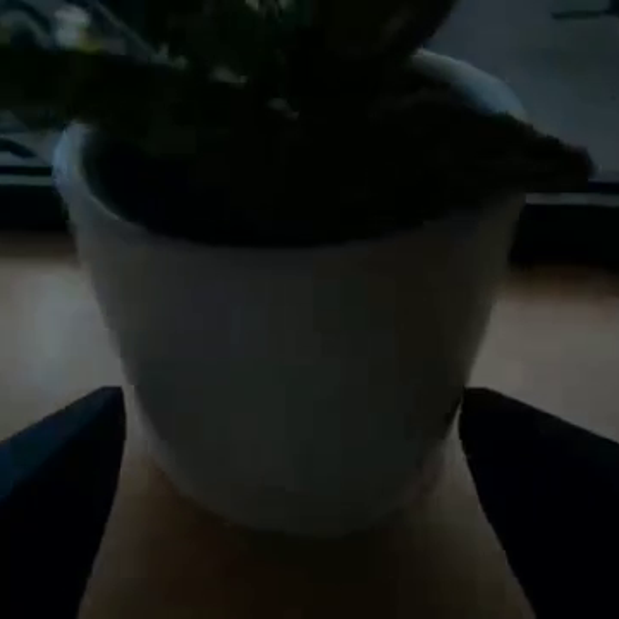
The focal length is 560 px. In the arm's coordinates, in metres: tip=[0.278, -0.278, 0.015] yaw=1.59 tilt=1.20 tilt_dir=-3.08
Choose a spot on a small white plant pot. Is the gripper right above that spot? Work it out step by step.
Small white plant pot: pixel (291, 327)
Where the gripper would land: (287, 405)
Gap right in the picture ≈ 0.002 m
Gap up in the picture ≈ -0.015 m (as if seen from straight overhead; perspective puts the point's pixel above the landing spot)
Picture right, in the arm's axes = (cos(yaw), sin(yaw)) = (cos(1.59), sin(1.59)) = (-0.019, 1.000)
Picture up, in the arm's axes = (-sin(yaw), cos(yaw)) = (-1.000, -0.019)
Move = gap right × picture right + gap up × picture up = 0.002 × (-0.019, 1.000) + (-0.015) × (-1.000, -0.019) = (0.015, 0.002) m
Target = tip + move = (0.278, -0.278) + (0.015, 0.002) = (0.293, -0.276) m
Length of the move = √(0.015² + 0.002²) = 0.015 m
Lined up (within 0.02 m)? 0.015 < 0.02, so yes
